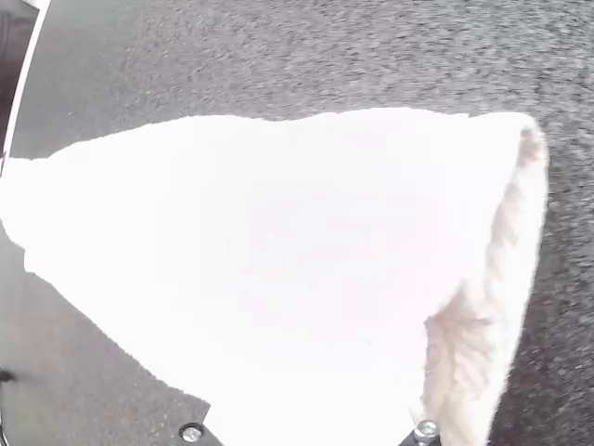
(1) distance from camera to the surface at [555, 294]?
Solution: Roughly 10.3 cm.
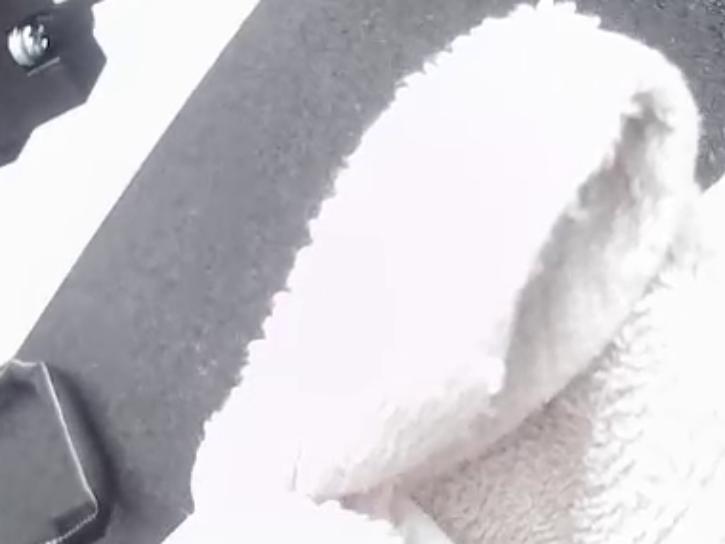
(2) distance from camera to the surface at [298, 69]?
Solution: Roughly 37.8 cm.
